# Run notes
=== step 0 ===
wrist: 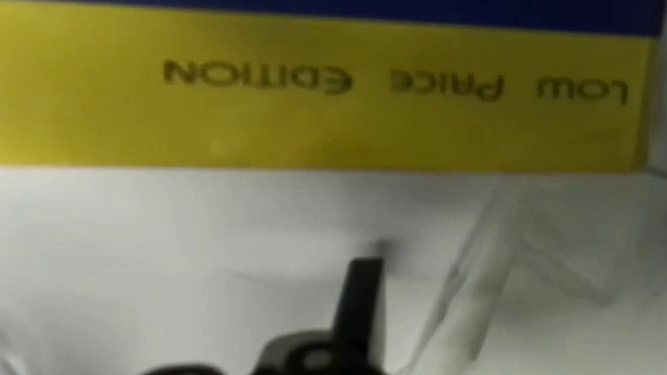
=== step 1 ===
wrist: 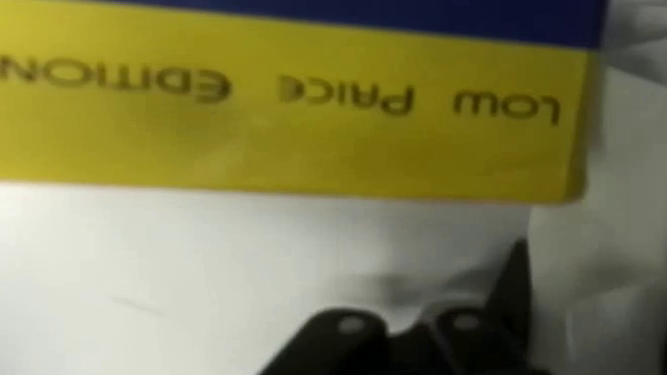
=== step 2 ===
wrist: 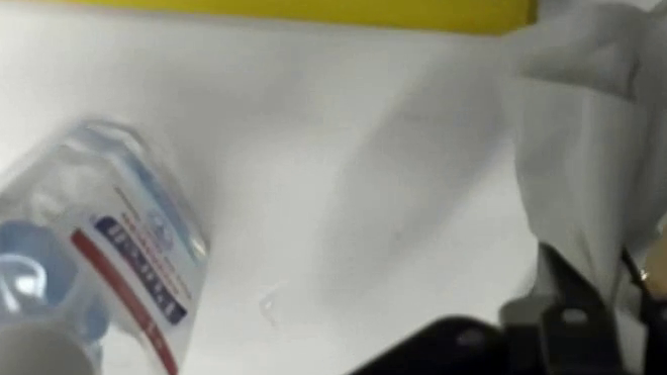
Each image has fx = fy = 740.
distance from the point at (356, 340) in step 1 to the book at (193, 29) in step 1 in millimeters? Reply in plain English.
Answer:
~52 mm
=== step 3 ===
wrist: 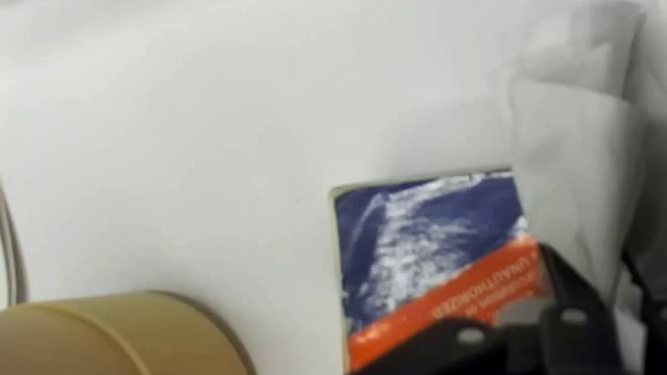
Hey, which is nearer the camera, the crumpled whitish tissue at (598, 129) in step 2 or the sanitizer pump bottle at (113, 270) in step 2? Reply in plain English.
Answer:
Pretty sure it's the crumpled whitish tissue.
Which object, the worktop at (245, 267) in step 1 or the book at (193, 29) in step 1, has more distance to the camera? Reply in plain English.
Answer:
That's the worktop.
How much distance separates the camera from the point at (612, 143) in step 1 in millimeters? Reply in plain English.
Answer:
Maybe 136 mm.
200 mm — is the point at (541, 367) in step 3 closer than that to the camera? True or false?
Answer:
True
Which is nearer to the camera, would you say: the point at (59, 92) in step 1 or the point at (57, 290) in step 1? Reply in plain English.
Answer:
The point at (59, 92) in step 1 is the nearer one.
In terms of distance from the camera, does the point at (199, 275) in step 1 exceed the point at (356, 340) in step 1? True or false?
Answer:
True
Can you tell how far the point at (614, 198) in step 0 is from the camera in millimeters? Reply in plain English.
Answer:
Somewhere near 166 mm.
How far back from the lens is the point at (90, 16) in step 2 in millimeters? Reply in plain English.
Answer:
The depth is 263 mm.
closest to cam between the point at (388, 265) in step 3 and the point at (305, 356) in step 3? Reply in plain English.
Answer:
The point at (388, 265) in step 3 sits closer.
